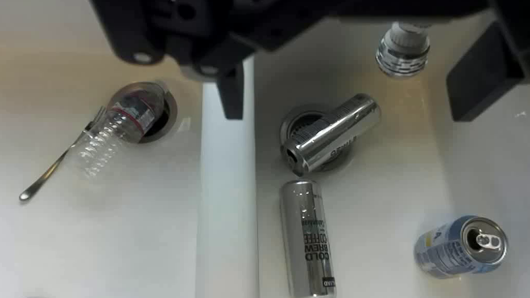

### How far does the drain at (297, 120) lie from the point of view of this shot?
14.1 inches

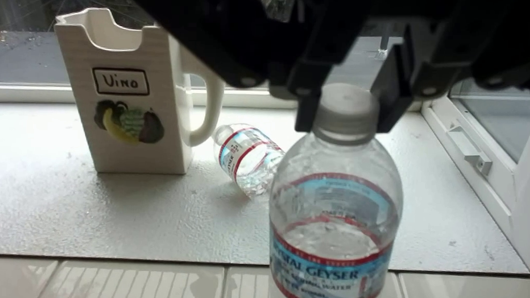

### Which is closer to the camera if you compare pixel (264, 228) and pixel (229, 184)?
Pixel (264, 228)

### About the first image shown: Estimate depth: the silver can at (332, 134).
12.5 inches

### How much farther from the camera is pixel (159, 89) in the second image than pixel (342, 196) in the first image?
2.8 inches

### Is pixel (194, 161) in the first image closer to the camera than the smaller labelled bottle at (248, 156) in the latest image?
Yes

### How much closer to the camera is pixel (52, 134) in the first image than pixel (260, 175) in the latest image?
2.6 inches

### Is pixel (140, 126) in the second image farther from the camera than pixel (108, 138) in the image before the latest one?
Yes

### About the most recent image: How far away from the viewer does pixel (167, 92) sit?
16.1 inches

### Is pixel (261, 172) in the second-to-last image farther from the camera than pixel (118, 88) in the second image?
No

